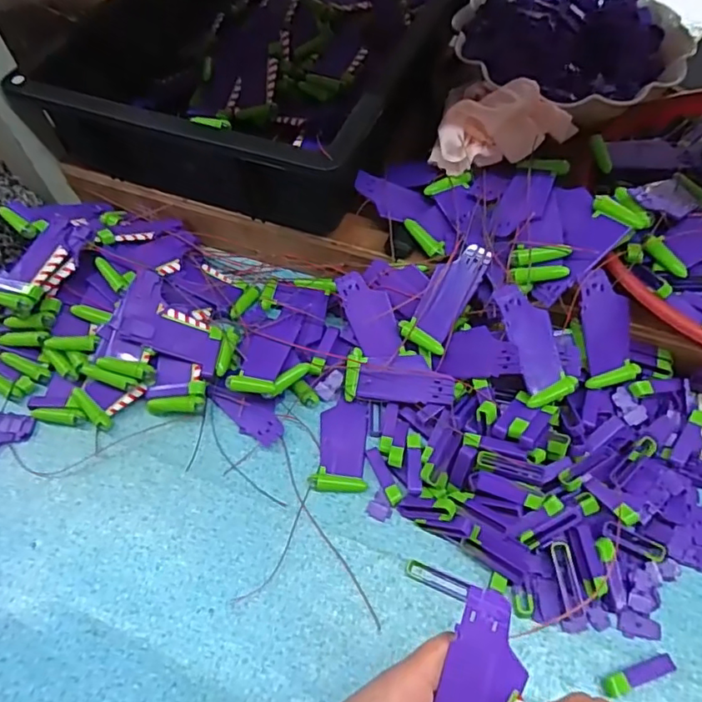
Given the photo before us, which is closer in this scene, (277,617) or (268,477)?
(277,617)

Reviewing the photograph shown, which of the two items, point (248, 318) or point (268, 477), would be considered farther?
point (248, 318)

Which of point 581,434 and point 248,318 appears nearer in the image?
point 581,434

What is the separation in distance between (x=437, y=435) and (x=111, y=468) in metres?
0.258

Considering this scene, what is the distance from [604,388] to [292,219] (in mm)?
286

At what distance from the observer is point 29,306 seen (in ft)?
1.429

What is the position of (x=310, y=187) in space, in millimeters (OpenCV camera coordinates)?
(-33, -135, 453)

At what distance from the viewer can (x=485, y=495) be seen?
38.1 centimetres

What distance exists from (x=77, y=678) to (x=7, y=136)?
44.7 cm

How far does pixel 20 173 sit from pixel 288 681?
50.6 centimetres

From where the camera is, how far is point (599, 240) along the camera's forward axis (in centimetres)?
40.4

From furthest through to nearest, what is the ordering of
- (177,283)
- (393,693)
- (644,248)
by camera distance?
(177,283), (644,248), (393,693)

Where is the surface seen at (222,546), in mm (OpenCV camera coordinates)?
(-94, 142, 407)

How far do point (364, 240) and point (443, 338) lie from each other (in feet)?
0.366

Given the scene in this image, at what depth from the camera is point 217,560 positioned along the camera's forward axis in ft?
1.319

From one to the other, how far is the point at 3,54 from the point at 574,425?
54.3cm

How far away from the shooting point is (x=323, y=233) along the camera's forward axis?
0.482 meters

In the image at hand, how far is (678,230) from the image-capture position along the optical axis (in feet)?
1.361

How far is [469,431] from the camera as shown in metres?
0.413

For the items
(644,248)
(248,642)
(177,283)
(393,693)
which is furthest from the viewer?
(177,283)

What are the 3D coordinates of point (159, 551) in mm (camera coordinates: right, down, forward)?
(-139, 146, 408)

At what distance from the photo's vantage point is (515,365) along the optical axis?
396mm

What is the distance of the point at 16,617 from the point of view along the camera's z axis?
1.267 ft
